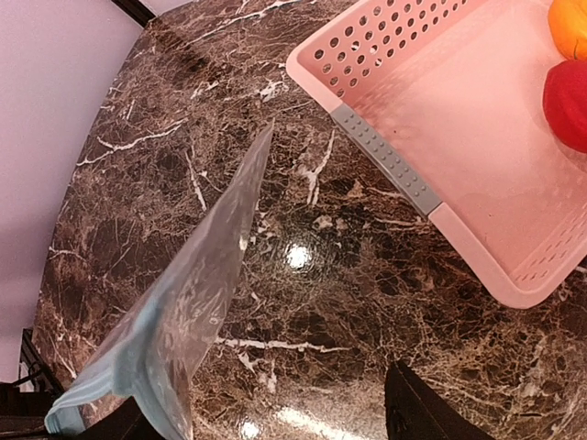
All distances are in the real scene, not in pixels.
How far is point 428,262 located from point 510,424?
135 millimetres

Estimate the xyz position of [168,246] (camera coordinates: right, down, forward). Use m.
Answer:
(-0.122, 0.027, 0.314)

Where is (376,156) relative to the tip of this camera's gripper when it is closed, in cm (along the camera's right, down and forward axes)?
(4.5, -8.4, 5.7)

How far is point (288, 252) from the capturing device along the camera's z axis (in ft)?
0.83

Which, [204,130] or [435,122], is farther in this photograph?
[204,130]

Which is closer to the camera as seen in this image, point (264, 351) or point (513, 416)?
point (513, 416)

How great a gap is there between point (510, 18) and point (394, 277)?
277mm

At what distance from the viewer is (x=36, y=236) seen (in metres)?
0.46

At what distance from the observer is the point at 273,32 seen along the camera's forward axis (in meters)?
0.34

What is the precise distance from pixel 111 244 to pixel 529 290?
419 millimetres

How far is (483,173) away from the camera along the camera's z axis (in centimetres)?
19.6

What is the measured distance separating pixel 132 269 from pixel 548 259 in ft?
1.24

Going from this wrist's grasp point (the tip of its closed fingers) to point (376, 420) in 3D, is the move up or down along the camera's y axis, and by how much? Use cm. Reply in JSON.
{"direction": "down", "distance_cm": 8.9}

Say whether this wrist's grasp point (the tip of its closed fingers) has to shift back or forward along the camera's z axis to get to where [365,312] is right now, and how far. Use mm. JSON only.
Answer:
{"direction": "forward", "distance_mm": 119}

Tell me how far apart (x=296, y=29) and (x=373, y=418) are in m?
0.39

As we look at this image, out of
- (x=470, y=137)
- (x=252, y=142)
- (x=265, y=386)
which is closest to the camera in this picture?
(x=470, y=137)

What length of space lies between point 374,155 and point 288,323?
0.15 meters

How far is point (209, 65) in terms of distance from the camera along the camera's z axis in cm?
37.4

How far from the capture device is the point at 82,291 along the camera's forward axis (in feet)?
1.23

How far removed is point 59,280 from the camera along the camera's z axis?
414 mm

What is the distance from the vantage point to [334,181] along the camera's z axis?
0.824 feet

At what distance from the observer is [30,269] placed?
1.501 feet

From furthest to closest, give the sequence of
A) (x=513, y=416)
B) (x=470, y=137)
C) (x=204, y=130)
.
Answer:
(x=204, y=130)
(x=470, y=137)
(x=513, y=416)

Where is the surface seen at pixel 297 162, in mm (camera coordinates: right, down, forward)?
(11, -51, 271)

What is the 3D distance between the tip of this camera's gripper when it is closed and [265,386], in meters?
0.16

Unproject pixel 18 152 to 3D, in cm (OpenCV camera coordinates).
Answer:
(-47.8, -12.2, 41.4)

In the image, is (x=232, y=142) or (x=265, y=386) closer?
(x=265, y=386)
